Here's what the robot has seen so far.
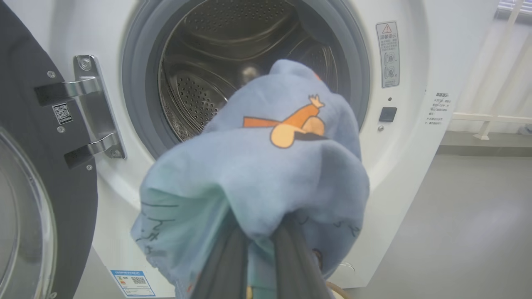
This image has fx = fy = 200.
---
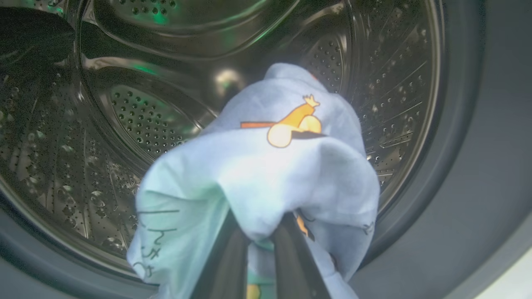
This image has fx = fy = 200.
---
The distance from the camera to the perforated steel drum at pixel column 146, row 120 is 38.7 centimetres.
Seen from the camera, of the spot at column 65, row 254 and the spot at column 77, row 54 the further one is the spot at column 77, row 54.
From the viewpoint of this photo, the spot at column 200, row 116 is 39.3 centimetres away.
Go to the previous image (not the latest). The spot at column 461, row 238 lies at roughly 67.9 centimetres from the camera.
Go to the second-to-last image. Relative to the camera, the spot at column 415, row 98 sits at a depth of 27.8 centimetres.
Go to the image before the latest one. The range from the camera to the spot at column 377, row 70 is 26.6 centimetres.
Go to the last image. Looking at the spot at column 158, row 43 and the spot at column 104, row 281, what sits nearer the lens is the spot at column 104, row 281.
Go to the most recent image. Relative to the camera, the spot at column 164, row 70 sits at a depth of 35.6 centimetres.
